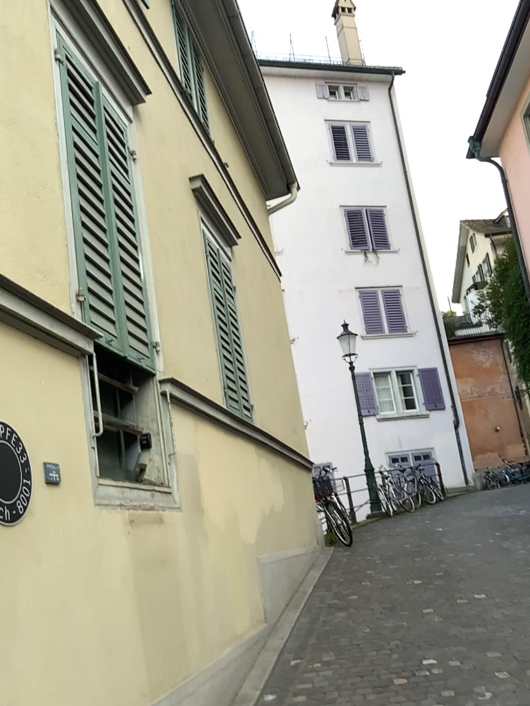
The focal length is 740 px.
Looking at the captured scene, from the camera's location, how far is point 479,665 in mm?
4477

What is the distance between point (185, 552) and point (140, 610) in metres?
0.84

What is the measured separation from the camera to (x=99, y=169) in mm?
4033

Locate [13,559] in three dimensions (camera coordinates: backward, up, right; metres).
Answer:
(-2.39, -0.67, -0.82)

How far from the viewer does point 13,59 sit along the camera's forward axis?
3.17 metres

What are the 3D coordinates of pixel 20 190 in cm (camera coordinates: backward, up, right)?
(-301, 66, -99)

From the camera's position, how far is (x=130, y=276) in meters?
4.27

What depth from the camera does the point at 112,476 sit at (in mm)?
3703

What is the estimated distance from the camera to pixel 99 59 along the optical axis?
4351mm

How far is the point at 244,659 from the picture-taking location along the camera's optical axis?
4778mm

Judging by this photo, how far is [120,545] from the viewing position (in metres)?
3.26

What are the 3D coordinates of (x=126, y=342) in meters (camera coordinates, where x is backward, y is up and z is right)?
(-4.06, 0.06, -0.76)

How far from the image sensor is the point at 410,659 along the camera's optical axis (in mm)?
4771
